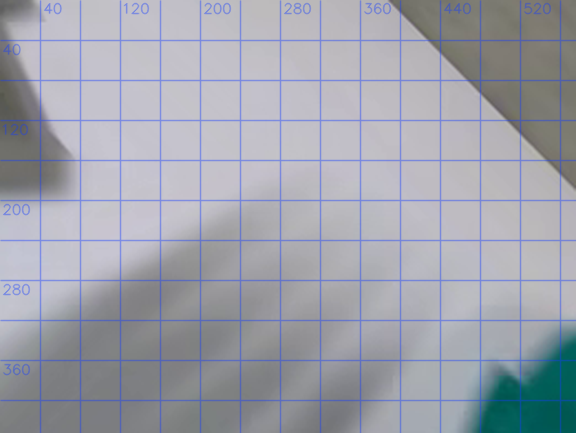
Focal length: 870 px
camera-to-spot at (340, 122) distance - 0.470 m
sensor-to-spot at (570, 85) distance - 0.604 m
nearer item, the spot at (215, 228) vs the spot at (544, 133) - the spot at (215, 228)
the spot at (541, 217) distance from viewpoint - 0.553 m
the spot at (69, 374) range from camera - 0.271 m
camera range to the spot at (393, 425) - 0.338 m
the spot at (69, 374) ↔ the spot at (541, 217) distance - 0.365 m
